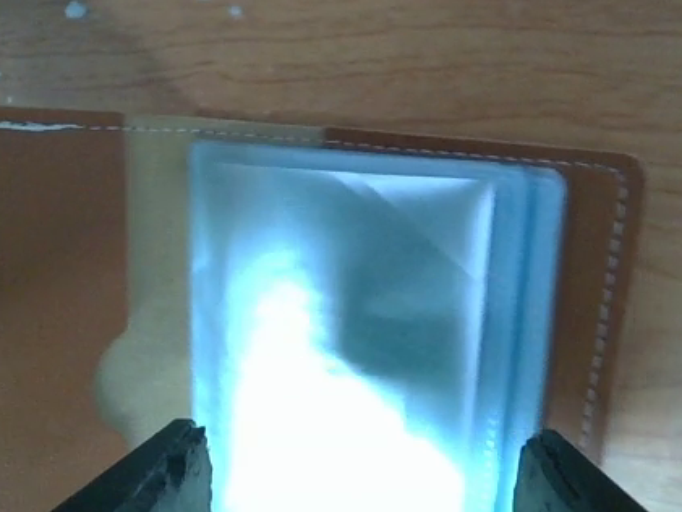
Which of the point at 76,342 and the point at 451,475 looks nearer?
the point at 451,475

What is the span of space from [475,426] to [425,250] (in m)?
0.04

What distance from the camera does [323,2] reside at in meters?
0.12

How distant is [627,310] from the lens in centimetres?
11.2

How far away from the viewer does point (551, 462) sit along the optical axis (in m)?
0.08

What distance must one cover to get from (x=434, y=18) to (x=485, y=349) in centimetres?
6.1

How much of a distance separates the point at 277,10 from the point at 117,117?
1.68 inches

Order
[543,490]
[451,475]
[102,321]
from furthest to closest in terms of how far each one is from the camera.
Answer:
[102,321] > [451,475] > [543,490]

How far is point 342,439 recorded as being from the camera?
0.13 m

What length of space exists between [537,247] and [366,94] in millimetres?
42

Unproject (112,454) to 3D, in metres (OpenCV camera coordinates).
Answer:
(-0.055, 0.048, 0.155)

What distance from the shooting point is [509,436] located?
0.12 metres

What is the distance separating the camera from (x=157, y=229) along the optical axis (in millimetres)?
137

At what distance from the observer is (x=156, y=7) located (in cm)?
12.7

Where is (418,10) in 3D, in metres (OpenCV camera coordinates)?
(0.014, -0.044, 0.112)

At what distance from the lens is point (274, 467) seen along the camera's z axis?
0.14 m

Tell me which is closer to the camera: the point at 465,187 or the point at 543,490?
the point at 543,490

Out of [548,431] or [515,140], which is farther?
[515,140]

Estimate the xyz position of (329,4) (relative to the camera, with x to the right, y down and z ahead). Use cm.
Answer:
(-0.2, -4.7, 11.7)

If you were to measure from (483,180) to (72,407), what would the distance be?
4.38 inches

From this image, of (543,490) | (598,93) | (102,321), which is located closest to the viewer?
(543,490)

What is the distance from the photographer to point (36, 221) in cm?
14.6
